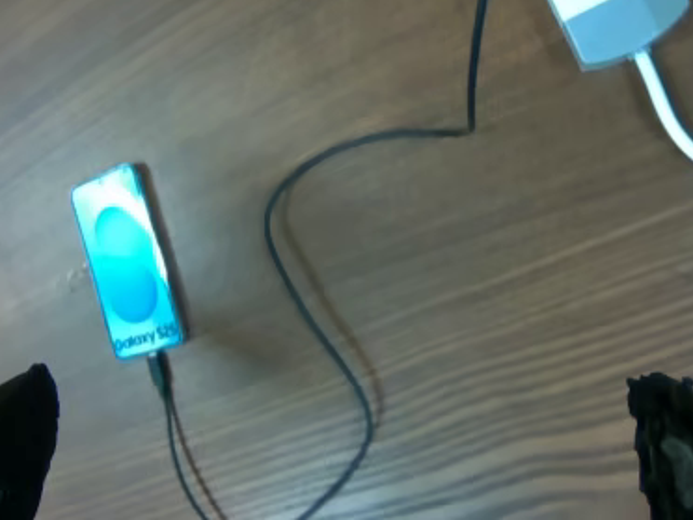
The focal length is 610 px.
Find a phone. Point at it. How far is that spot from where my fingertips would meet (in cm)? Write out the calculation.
Where the fingertips would meet: pixel (346, 405), depth: about 9.5 cm
Phone: pixel (127, 265), depth: about 47.8 cm
Ahead = object depth - fingertip depth = 47.8 - 9.5 = 38.3 cm
Right of the fingertips: about -17.4 cm
Down from the fingertips: about 3.0 cm
Total distance = sqrt(ahead^2 + right^2 + down^2) = sqrt(38.3^2 + (-17.4)^2 + 3.0^2) = 42.2 cm
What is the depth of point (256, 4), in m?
0.445
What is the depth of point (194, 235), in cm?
46.5
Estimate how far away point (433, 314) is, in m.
0.403
